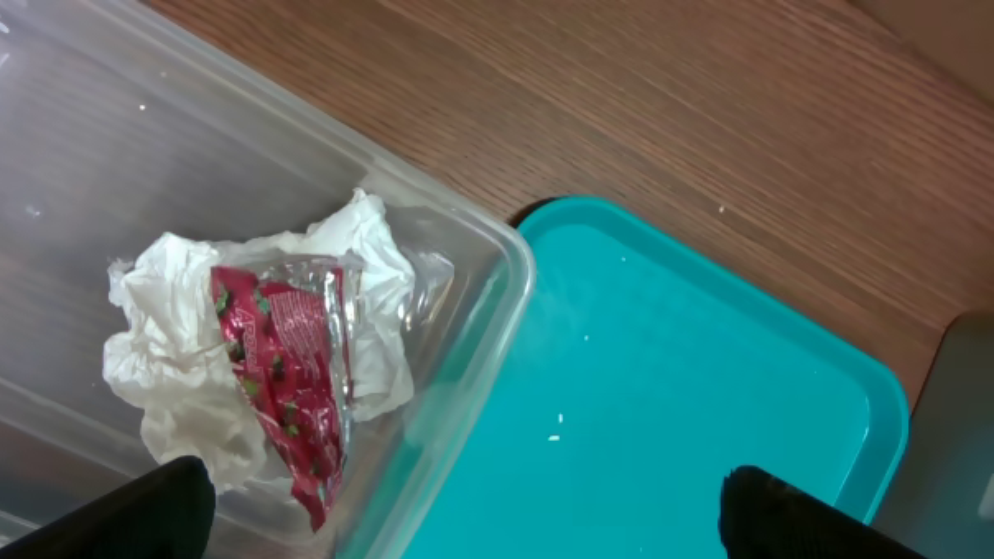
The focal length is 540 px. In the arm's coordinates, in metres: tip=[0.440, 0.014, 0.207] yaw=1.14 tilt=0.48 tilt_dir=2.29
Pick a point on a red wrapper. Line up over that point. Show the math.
Red wrapper: pixel (282, 313)
Where the gripper would land: (394, 356)
Gap right in the image ≈ -0.051 m
Gap up in the image ≈ 0.023 m
Image right, in the arm's axes = (cos(yaw), sin(yaw)) = (cos(1.14), sin(1.14)) = (0.418, 0.909)
Image up, in the arm's axes = (-sin(yaw), cos(yaw)) = (-0.909, 0.418)
Move = gap right · image right + gap up · image up = -0.051 · (0.418, 0.909) + 0.023 · (-0.909, 0.418) = (-0.042, -0.037) m
Target = tip + move = (0.440, 0.014) + (-0.042, -0.037) = (0.398, -0.023) m
Distance to move = √((-0.042)² + (-0.037)²) = 0.056 m
Lined up before moving (within 0.02 m)? 0.056 ≥ 0.02, so no
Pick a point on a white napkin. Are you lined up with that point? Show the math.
White napkin: pixel (165, 364)
Where the gripper would land: (394, 356)
Gap right in the image ≈ -0.106 m
Gap up in the image ≈ -0.001 m
Image right, in the arm's axes = (cos(yaw), sin(yaw)) = (cos(1.14), sin(1.14)) = (0.418, 0.909)
Image up, in the arm's axes = (-sin(yaw), cos(yaw)) = (-0.909, 0.418)
Move = gap right · image right + gap up · image up = -0.106 · (0.418, 0.909) + (-0.001) · (-0.909, 0.418) = (-0.043, -0.097) m
Target = tip + move = (0.440, 0.014) + (-0.043, -0.097) = (0.397, -0.083) m
Distance to move = √((-0.043)² + (-0.097)²) = 0.106 m
Lined up (within 0.02 m)? 0.106 ≥ 0.02, so no
